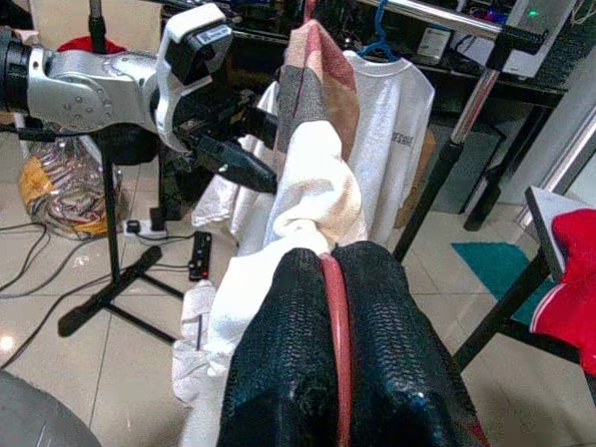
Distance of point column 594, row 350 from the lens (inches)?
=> 14.9 in.
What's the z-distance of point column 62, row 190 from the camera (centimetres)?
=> 128.3 cm.
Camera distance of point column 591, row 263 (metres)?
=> 0.466 m.
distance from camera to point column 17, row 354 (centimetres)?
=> 94.8 cm.
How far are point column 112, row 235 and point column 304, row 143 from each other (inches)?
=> 38.3 in.
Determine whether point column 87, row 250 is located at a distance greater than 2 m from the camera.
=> No.
